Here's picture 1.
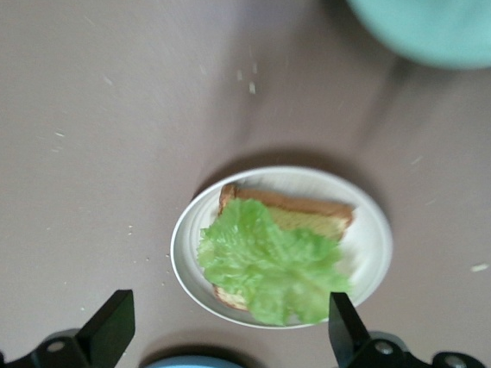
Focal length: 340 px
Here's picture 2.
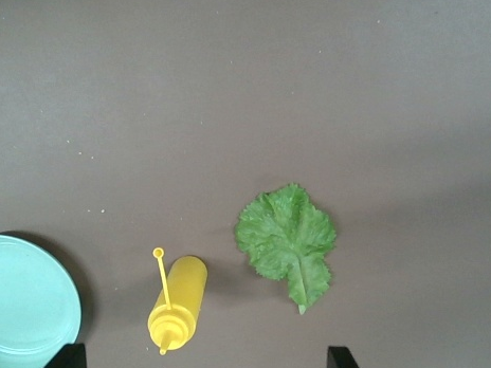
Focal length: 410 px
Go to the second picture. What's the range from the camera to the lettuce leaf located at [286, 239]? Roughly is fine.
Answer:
20 inches
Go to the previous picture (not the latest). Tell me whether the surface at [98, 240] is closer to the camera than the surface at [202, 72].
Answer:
no
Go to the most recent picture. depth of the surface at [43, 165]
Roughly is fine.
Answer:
20 inches
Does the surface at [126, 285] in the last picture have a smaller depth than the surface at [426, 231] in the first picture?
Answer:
no
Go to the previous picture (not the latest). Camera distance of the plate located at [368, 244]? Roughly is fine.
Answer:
12 inches
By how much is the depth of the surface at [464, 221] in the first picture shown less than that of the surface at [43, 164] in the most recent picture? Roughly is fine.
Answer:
8 inches
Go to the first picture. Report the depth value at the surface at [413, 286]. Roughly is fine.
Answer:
14 inches
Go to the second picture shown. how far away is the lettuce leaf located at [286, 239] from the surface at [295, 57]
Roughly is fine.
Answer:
9 inches
